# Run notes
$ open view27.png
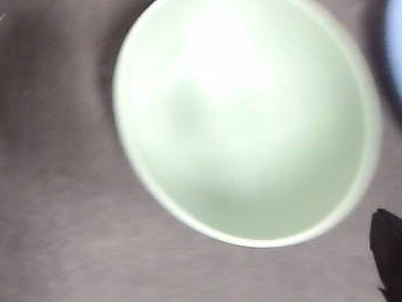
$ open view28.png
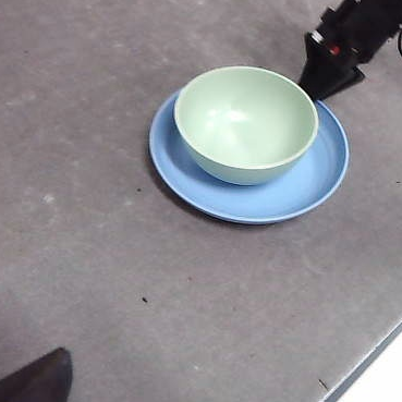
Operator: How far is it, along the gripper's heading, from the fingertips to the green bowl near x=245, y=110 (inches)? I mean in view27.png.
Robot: 7.2 inches
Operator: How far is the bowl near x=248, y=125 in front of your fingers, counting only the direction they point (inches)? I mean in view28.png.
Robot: 17.4 inches
